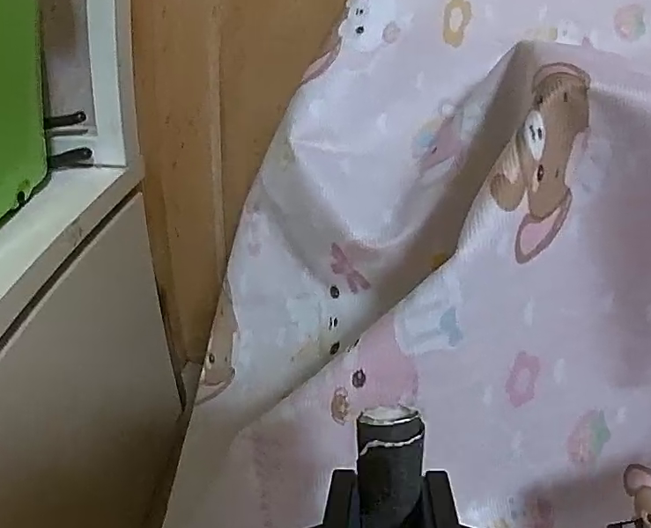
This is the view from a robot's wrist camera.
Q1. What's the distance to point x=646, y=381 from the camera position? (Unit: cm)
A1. 22.6 centimetres

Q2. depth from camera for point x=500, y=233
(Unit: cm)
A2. 18.3 centimetres

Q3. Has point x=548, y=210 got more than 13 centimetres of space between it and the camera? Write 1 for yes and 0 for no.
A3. 1

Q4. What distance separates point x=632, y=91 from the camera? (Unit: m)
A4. 0.172 metres

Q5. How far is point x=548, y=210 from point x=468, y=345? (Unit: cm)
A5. 6.0 centimetres

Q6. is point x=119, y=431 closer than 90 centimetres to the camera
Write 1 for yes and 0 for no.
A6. 1

